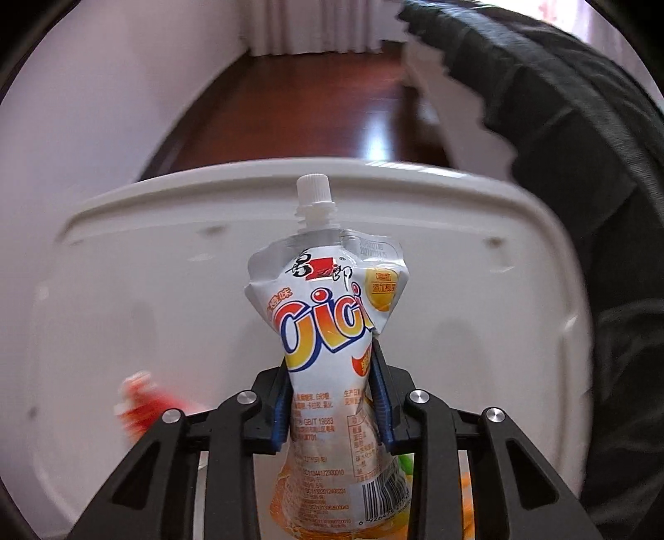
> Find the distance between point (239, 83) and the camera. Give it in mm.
Roughly 1026 millimeters
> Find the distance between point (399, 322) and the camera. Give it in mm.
Roughly 178 millimeters
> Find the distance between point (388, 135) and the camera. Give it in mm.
Roughly 818 millimeters
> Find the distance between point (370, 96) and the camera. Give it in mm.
Roughly 926 millimeters
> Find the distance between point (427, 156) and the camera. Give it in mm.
Roughly 781 millimeters
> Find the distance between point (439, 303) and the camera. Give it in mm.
Roughly 182 millimeters
